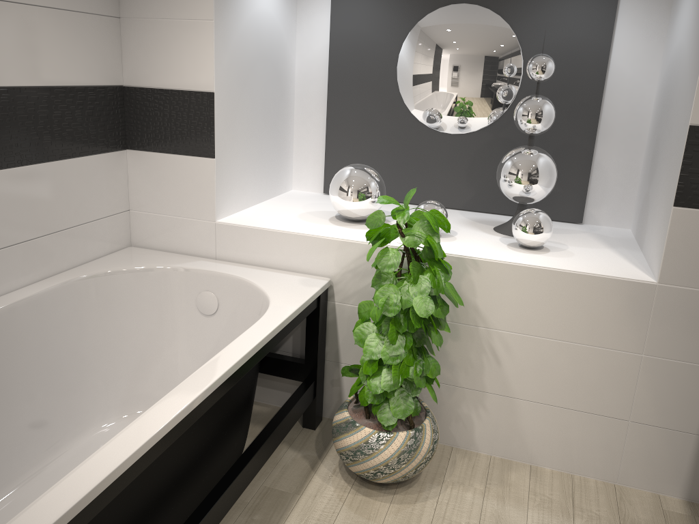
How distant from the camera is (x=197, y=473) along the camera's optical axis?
6.26ft

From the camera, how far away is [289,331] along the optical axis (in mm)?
2219

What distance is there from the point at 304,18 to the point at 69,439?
89.9 inches

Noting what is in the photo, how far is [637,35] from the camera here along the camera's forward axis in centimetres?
273

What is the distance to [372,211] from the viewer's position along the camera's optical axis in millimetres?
2724

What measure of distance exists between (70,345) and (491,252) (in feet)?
5.59

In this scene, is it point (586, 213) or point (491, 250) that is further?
point (586, 213)

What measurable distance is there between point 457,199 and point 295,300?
1.23m

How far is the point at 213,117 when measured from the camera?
8.37 feet

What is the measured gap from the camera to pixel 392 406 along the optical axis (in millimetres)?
2192

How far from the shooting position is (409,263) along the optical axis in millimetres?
2228

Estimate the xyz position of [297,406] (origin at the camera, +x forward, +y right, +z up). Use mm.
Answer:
(2406, -208, -653)

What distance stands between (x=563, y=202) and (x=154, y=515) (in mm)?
2264

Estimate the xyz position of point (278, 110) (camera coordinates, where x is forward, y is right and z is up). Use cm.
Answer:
(314, -37, 68)

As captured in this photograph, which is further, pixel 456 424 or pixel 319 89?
pixel 319 89

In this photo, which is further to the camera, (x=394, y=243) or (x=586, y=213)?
(x=586, y=213)

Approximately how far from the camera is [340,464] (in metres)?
2.42

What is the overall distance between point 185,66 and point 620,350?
2063 millimetres

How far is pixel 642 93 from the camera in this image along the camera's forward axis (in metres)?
2.78

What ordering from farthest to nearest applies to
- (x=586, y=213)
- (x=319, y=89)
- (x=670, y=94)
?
(x=319, y=89) → (x=586, y=213) → (x=670, y=94)

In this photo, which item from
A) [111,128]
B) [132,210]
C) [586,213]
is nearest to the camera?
[111,128]

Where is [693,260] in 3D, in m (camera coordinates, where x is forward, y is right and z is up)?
(2.10, 1.20, -0.06)

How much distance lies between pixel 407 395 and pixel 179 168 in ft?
4.53
